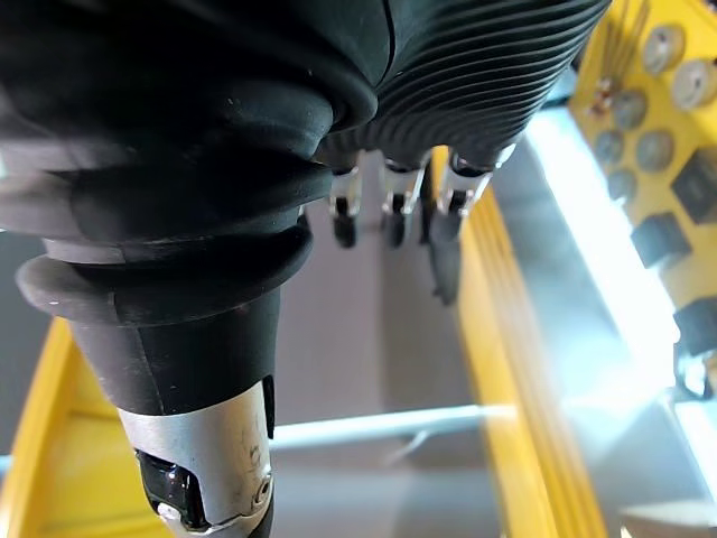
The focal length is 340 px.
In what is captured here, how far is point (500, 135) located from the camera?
11.1 cm

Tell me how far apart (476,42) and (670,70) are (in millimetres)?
869

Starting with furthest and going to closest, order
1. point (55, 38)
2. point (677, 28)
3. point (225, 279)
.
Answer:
point (677, 28), point (225, 279), point (55, 38)

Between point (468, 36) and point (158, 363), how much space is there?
92 millimetres

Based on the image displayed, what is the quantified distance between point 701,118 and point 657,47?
18.2cm

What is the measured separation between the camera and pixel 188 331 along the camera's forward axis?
6.1cm

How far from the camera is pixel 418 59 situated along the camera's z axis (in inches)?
2.97

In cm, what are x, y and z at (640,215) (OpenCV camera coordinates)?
(66.9, -15.7, 76.8)

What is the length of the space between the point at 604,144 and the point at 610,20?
273 millimetres

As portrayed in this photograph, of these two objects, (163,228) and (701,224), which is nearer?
(163,228)

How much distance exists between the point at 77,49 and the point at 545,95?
0.354 ft

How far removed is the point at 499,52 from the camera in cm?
7.7

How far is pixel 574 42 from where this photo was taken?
0.077 metres

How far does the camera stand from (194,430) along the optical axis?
0.238ft

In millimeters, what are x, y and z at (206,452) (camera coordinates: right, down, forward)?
(-32, 38, 76)

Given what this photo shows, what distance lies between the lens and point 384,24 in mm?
59

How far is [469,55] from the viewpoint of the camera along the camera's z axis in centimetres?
7.7

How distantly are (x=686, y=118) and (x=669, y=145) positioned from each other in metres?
0.062

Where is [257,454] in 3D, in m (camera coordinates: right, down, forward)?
(-0.023, 0.043, 0.085)

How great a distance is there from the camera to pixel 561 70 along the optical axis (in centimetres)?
8.6

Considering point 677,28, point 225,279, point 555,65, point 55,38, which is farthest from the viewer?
point 677,28

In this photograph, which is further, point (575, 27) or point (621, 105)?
point (621, 105)
